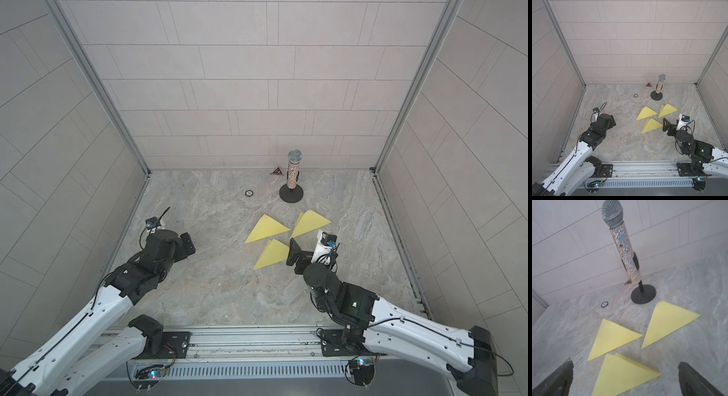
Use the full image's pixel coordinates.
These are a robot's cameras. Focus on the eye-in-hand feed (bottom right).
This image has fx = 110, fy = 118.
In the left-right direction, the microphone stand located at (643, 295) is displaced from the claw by 0.075 metres right.
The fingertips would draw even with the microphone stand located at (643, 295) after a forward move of 0.383 metres.
